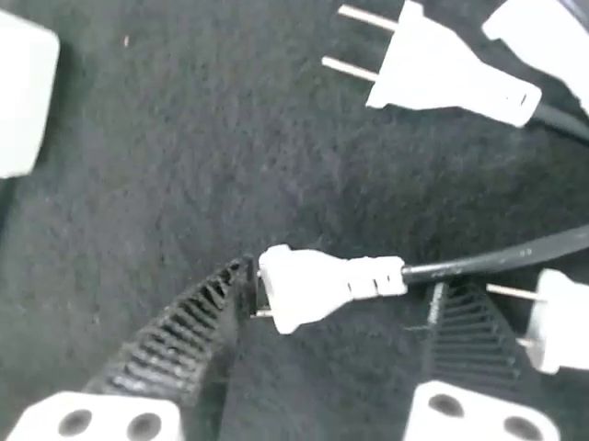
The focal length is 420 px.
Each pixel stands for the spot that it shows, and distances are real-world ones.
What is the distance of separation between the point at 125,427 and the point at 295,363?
6.7 centimetres

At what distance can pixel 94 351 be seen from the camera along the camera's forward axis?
155 mm

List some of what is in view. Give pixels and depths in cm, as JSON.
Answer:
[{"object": "white block", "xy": [23, 91], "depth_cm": 12.9}, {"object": "white two-prong plug", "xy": [323, 288], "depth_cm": 11.3}]

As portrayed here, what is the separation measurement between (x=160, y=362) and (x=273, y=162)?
0.06 metres

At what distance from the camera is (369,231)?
0.12 metres

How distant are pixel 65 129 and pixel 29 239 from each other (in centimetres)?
4.5

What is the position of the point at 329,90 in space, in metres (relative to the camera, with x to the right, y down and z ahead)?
(0.011, -0.034, 0.113)

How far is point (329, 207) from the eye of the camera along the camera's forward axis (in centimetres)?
11.8

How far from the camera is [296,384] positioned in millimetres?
131

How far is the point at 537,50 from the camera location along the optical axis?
3.64 inches

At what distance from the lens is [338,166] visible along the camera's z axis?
115 mm

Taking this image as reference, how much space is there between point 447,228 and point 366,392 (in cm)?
5.4

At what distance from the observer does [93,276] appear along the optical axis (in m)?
0.15

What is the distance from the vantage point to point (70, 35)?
13.6 cm

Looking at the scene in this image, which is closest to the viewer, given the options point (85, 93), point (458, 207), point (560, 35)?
point (560, 35)

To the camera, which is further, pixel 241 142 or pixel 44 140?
pixel 44 140

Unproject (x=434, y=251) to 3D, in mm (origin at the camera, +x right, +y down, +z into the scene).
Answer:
(39, 10, 111)

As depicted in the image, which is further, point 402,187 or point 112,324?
point 112,324
